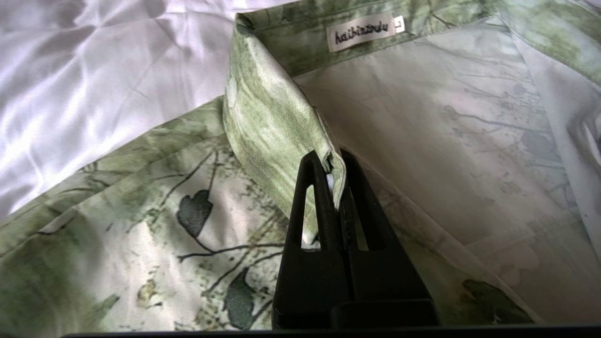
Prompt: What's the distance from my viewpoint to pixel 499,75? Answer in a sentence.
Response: Its depth is about 19.3 cm.

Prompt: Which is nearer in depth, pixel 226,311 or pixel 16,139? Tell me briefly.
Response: Pixel 226,311.

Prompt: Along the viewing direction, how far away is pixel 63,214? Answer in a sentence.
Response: It's 13.0 cm away.

